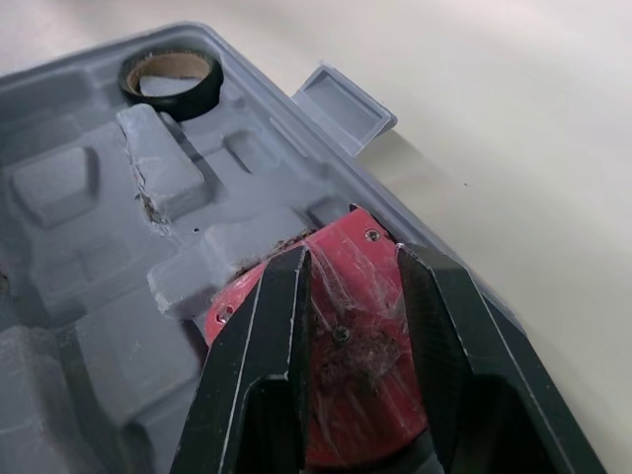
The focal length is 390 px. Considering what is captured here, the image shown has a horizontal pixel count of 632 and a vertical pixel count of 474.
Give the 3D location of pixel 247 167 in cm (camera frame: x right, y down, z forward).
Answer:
(-2.4, -2.4, 13.6)

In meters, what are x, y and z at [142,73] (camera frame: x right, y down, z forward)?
(-0.074, -0.070, 0.165)

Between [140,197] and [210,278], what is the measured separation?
0.147 feet

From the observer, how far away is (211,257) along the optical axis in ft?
0.368

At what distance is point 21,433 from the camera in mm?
85

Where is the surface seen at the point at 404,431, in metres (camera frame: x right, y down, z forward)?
(0.018, 0.041, 0.081)

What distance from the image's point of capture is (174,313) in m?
0.105

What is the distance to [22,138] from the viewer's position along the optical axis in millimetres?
150

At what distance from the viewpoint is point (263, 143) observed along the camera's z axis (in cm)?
14.1

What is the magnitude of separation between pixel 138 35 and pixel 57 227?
93mm

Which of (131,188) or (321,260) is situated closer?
(321,260)

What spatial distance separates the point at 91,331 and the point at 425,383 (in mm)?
86

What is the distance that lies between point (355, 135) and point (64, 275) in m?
0.100

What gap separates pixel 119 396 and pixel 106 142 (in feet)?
0.318

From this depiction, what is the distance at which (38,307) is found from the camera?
0.108 metres

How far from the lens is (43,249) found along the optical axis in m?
0.120

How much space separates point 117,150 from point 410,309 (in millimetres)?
121

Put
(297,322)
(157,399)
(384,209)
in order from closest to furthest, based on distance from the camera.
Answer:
(297,322), (157,399), (384,209)

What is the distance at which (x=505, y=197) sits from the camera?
13.8cm

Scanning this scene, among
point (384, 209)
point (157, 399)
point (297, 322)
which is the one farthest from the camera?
point (384, 209)

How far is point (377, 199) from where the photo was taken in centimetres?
11.9

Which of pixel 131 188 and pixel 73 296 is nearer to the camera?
pixel 73 296

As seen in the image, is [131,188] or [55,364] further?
[131,188]
